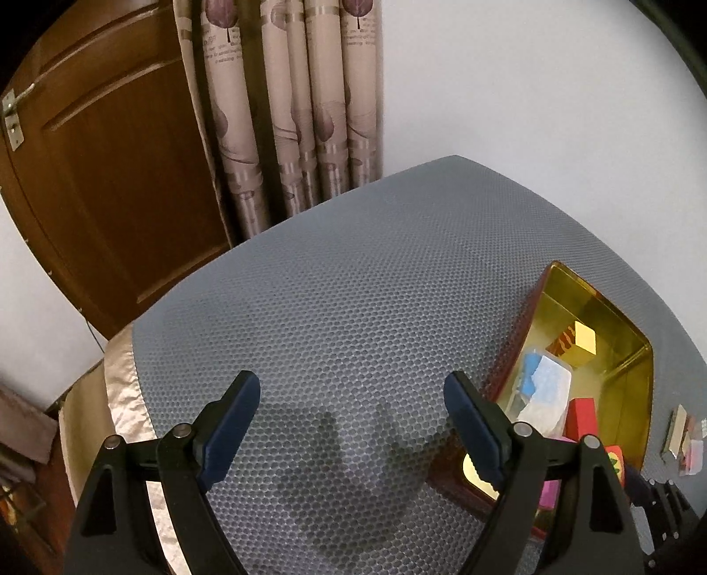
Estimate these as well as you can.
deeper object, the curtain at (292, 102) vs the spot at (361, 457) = the curtain at (292, 102)
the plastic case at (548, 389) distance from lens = 0.188 meters
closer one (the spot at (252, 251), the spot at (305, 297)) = the spot at (305, 297)
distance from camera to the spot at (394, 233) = 0.378 meters
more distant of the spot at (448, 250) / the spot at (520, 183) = the spot at (520, 183)
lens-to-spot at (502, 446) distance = 0.066 meters
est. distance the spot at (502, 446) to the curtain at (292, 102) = 0.735 meters
